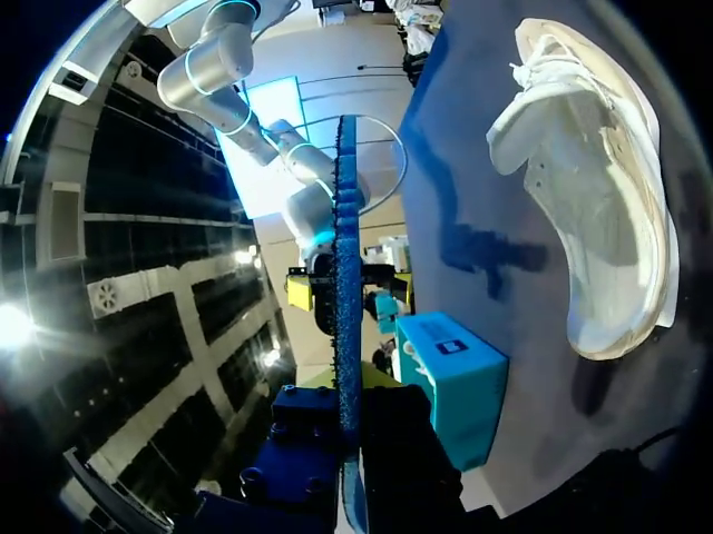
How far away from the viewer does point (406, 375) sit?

0.68 meters.

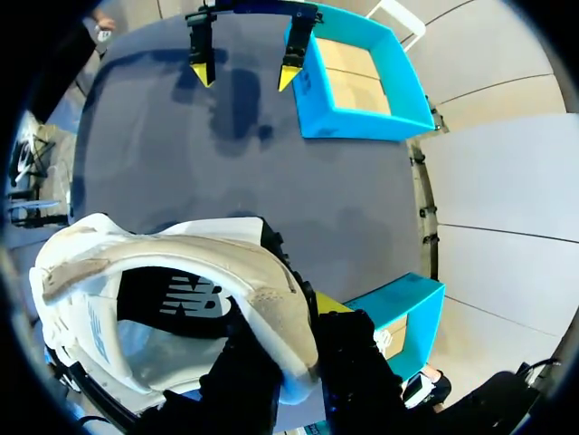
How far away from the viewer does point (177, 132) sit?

0.30 meters.

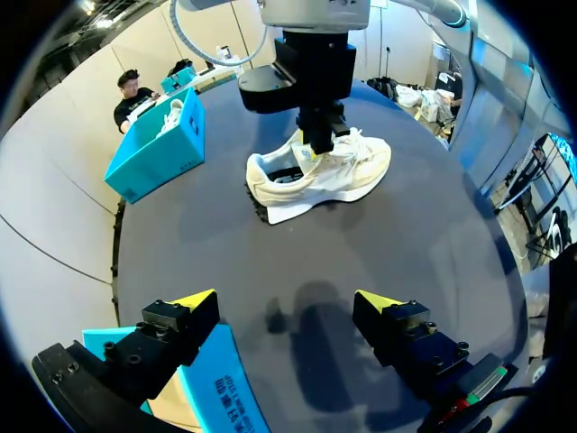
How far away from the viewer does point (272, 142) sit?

0.46 meters.

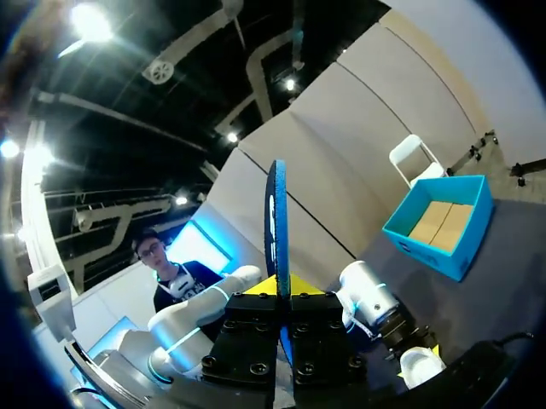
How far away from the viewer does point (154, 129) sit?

3.07 meters.

